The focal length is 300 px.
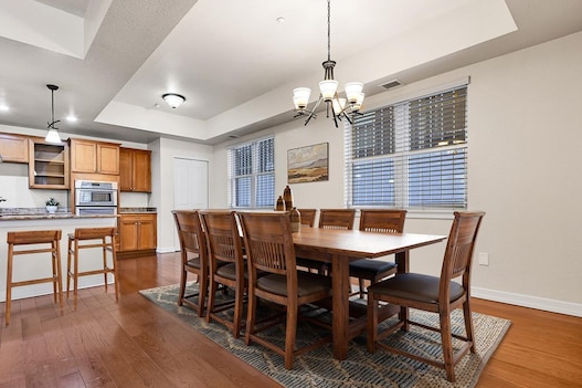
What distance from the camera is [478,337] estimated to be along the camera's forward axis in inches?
88.3

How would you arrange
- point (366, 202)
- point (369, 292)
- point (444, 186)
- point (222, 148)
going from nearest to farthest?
point (369, 292), point (444, 186), point (366, 202), point (222, 148)

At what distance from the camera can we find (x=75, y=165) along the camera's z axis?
199 inches

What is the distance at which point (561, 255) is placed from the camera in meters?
2.83

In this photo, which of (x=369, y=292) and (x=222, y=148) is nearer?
(x=369, y=292)

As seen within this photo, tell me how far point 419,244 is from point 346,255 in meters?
0.48

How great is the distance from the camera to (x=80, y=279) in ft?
11.0

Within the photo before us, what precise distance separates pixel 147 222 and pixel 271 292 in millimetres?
4896

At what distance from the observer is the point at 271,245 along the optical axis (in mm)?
1891

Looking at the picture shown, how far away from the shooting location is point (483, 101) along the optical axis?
3.28 meters

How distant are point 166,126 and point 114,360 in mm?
4736

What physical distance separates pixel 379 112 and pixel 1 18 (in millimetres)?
3940

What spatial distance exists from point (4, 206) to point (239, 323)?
5205 millimetres

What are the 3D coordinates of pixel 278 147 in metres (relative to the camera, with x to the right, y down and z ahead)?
(-0.24, -0.81, 5.39)

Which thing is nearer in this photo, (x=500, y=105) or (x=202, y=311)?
(x=202, y=311)

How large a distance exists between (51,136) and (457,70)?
4965 mm

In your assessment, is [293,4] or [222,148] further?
[222,148]

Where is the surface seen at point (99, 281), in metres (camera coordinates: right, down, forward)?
(-2.34, 1.07, 3.48)

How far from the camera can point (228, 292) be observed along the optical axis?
3251mm

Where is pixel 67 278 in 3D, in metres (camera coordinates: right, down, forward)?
(-2.31, 0.87, 2.93)

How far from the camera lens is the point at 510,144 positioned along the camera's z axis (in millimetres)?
3108

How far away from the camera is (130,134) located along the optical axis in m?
5.74

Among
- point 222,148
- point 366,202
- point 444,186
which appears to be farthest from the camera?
point 222,148
